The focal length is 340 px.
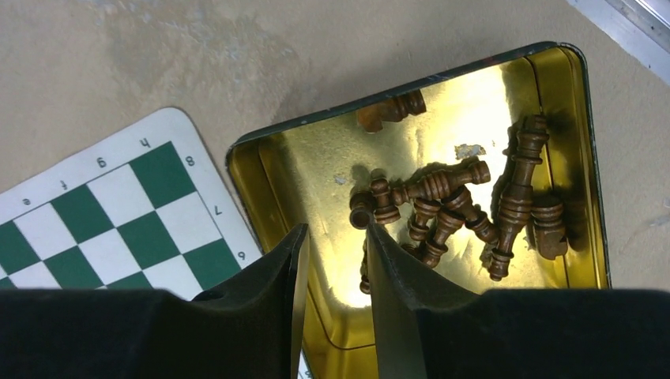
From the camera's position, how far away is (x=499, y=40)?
7.53 inches

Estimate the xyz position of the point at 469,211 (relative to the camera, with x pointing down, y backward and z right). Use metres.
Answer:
(0.010, -0.205, 0.077)

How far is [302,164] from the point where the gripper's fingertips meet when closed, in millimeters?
80

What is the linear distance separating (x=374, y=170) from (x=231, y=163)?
87 mm

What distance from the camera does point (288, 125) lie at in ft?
0.536

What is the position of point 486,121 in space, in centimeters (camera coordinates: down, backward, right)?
(-4.3, -20.1, 8.5)

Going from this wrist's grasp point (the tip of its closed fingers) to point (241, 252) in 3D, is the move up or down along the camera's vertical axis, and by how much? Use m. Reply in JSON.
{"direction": "down", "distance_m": 0.025}

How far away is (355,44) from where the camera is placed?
19.9 centimetres

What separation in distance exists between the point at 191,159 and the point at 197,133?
1.8cm

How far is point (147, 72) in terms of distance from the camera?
21.6 centimetres

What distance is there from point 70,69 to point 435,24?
0.231 m

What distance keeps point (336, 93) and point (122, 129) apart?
5.71 inches

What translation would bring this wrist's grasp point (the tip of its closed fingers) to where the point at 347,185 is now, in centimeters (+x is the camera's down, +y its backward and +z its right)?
(-2.1, -7.0, 0.5)

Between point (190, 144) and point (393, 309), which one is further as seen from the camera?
point (190, 144)

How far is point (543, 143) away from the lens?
18.7 cm

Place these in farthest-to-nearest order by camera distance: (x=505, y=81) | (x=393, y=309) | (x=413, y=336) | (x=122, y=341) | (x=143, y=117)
(x=143, y=117), (x=505, y=81), (x=393, y=309), (x=413, y=336), (x=122, y=341)

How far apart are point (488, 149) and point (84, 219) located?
0.284 metres

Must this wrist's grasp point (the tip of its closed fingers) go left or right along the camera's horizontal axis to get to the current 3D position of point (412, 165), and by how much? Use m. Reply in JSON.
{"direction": "right", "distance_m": 0.045}

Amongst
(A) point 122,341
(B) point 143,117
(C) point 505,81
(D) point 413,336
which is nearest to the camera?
(A) point 122,341

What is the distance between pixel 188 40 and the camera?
0.208m

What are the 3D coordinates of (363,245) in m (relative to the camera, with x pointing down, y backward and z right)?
(0.034, -0.232, 0.015)

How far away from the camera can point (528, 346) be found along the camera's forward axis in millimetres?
31

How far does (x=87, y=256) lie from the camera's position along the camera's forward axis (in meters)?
0.258

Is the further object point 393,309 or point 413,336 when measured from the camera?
point 393,309

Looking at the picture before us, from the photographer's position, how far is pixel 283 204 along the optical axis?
22.7 centimetres

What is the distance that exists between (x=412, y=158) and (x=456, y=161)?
27mm

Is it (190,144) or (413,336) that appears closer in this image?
(413,336)
